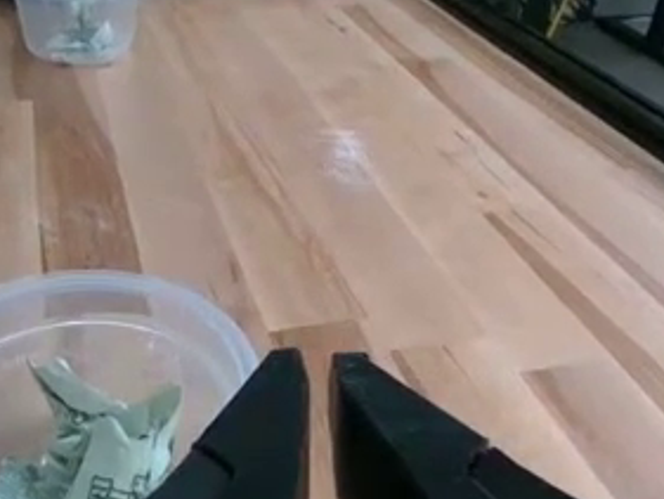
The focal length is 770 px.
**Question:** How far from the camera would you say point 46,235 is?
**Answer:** 35.5 cm.

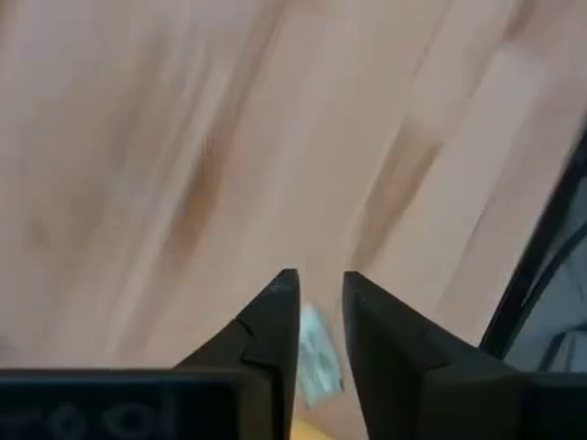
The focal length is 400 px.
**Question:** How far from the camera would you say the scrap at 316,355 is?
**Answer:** 22.6 cm.

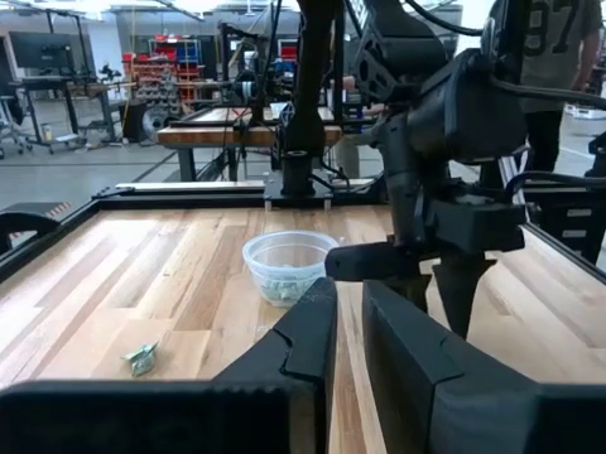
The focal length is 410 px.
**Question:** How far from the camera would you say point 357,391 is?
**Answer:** 32.9 cm.

